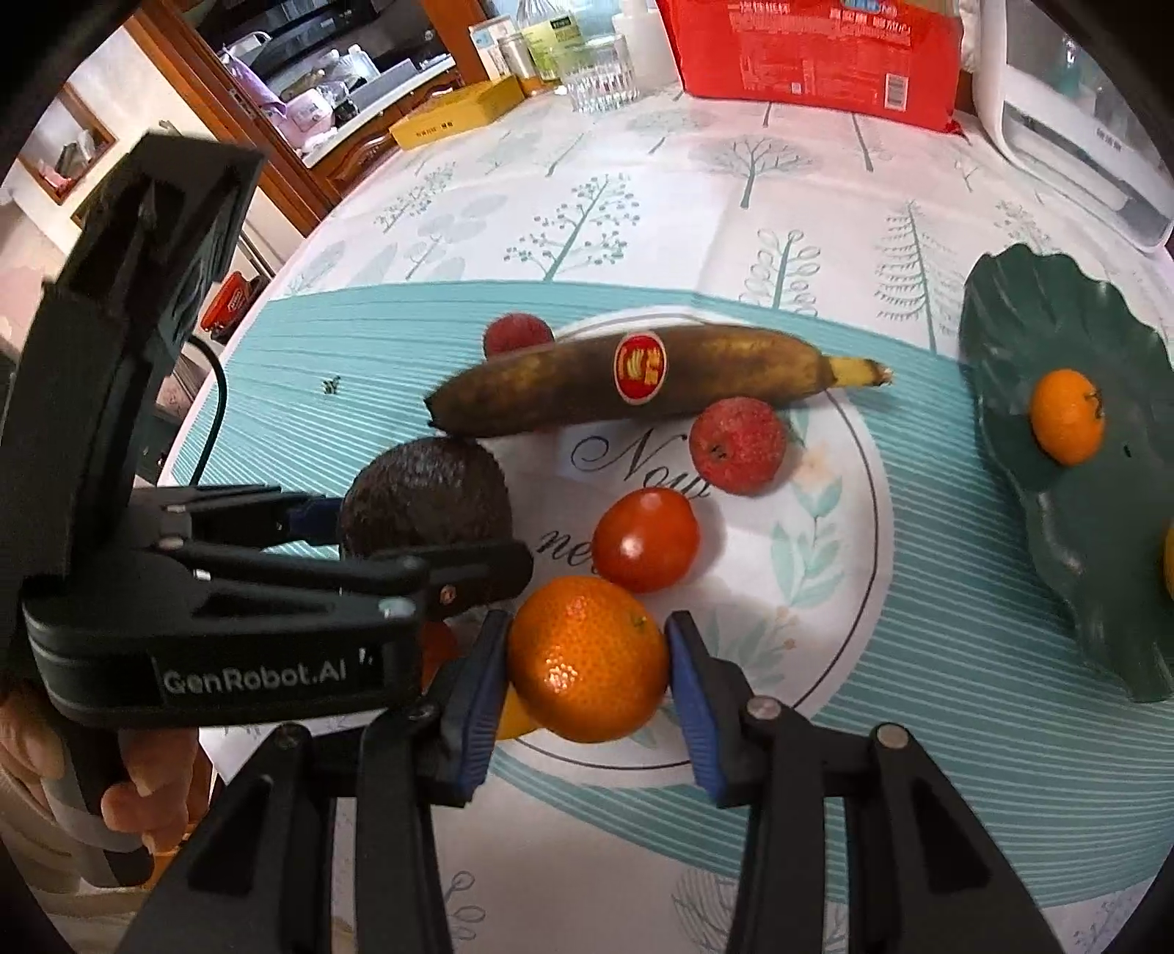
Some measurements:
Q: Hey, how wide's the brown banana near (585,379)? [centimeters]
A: 3.2 cm.
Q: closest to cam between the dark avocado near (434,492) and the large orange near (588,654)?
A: The large orange.
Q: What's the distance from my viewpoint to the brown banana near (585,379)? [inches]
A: 5.8 in.
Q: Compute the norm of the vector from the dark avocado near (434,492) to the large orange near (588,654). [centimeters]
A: 6.9 cm.
